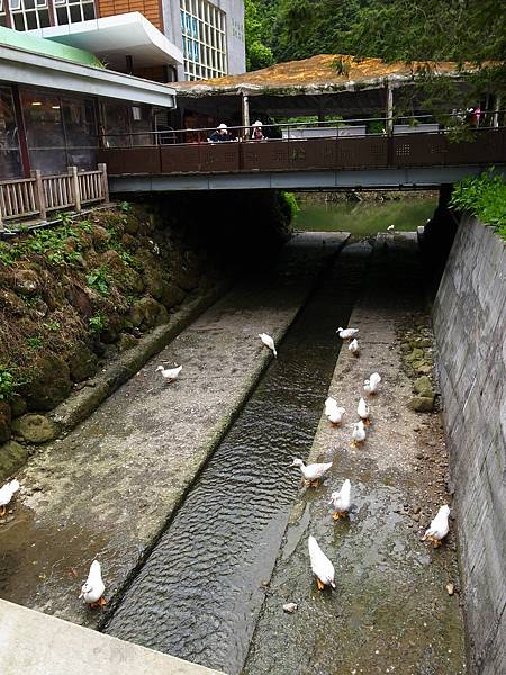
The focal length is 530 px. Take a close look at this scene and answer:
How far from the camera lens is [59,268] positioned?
10.7m

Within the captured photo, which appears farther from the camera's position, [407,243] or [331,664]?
[407,243]

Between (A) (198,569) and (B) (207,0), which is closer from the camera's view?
(A) (198,569)

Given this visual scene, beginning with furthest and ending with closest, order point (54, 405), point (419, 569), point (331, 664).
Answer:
point (54, 405) > point (419, 569) > point (331, 664)

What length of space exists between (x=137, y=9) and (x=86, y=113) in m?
7.30

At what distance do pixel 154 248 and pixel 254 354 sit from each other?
4.74 m

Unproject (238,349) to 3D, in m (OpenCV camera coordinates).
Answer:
(-0.32, 0.27, 12.12)

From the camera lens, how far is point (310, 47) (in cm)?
4531

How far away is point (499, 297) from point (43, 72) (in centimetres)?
1119

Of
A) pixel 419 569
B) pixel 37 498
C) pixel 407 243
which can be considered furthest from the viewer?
pixel 407 243

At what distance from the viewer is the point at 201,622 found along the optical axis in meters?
5.45

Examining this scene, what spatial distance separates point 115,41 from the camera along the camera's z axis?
58.5ft

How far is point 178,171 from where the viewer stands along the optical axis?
46.3ft

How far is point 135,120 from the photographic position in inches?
721

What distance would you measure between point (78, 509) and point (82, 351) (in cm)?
376

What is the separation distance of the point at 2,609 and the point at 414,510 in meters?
4.81

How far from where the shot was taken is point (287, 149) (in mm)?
13367

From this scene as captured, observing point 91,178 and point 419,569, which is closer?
point 419,569

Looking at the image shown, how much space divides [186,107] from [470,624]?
21.0 m

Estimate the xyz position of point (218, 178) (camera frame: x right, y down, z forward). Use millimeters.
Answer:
(-916, -4248, 14133)

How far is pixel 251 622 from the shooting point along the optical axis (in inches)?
212

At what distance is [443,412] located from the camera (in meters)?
8.59

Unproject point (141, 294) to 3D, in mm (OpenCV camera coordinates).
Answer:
(-2713, -1050, 12836)
